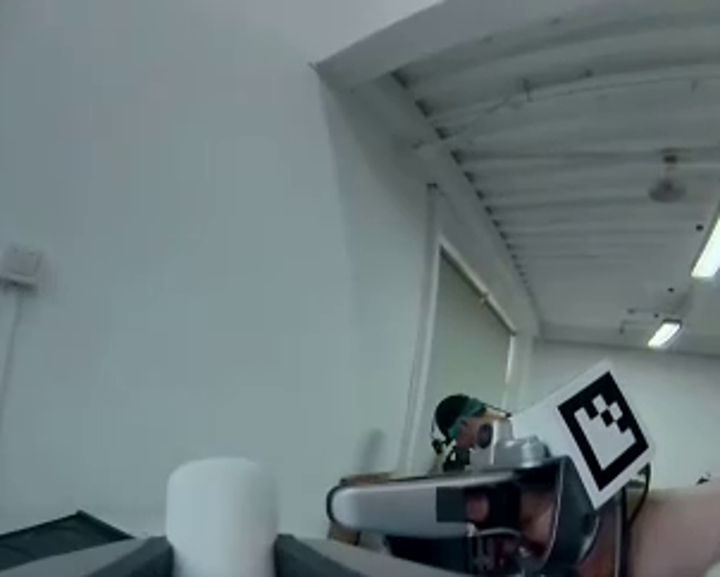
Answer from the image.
<question>Need to know if the spot at (120, 468) is further from the camera than the spot at (387, 437). Return a boolean.</question>
<answer>false</answer>
<question>Need to know how much deeper the spot at (220, 258) is than the spot at (497, 432).</question>
<answer>743mm</answer>
<question>In this image, which is closer: the spot at (408, 385) or the spot at (239, 113)?</question>
<answer>the spot at (239, 113)</answer>
<question>From the camera, how far is the spot at (330, 122)?</question>
<answer>1546mm</answer>
<question>I'm wondering how far the spot at (239, 113) is from the spot at (330, 122).</question>
<answer>516mm</answer>
<question>Can you measure the spot at (408, 385) to the spot at (497, 432)?</question>
<answer>1833mm</answer>
